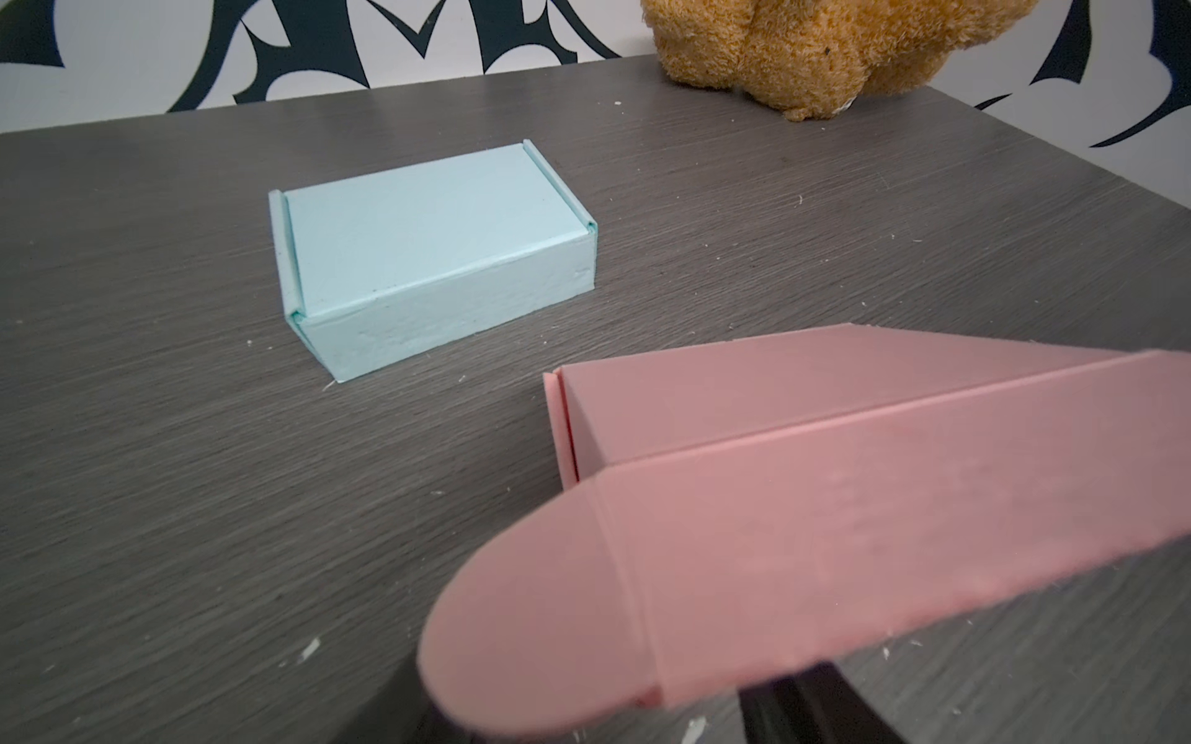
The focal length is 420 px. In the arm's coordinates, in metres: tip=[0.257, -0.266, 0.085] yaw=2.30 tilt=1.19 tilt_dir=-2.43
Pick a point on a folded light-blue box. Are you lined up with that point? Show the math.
Folded light-blue box: at (432, 258)
Going straight down, the gripper lands at: (594, 653)
Error right in the image ≈ -0.087 m
Error up in the image ≈ 0.149 m
Image right, in the arm's axes = (cos(yaw), sin(yaw)) = (cos(2.30), sin(2.30)) = (-0.666, 0.746)
Image up, in the arm's axes = (-sin(yaw), cos(yaw)) = (-0.746, -0.666)
Move = error right × image right + error up × image up = -0.087 × (-0.666, 0.746) + 0.149 × (-0.746, -0.666) = (-0.053, -0.164) m
New position = tip + move = (0.257, -0.266) + (-0.053, -0.164) = (0.204, -0.430) m
Distance to move = √((-0.053)² + (-0.164)²) = 0.172 m
Lined up (within 0.02 m)? 0.172 ≥ 0.02, so no
